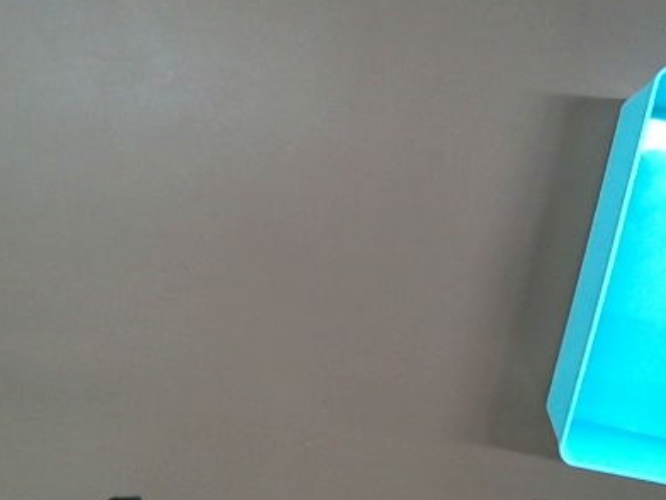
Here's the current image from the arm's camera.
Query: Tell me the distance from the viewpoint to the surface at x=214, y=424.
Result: 644 millimeters
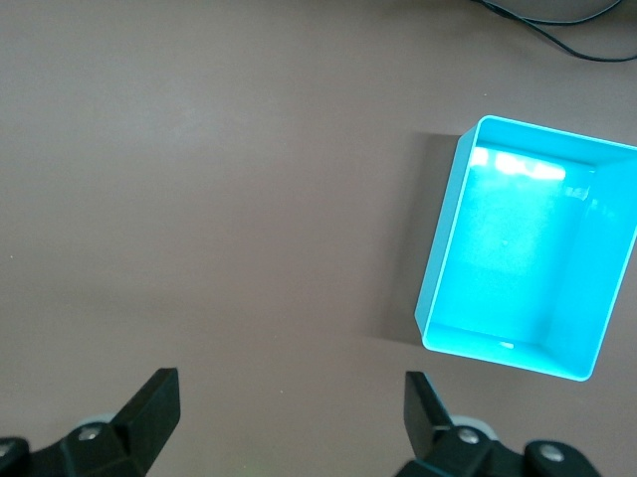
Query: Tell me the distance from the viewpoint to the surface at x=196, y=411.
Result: 659 millimeters
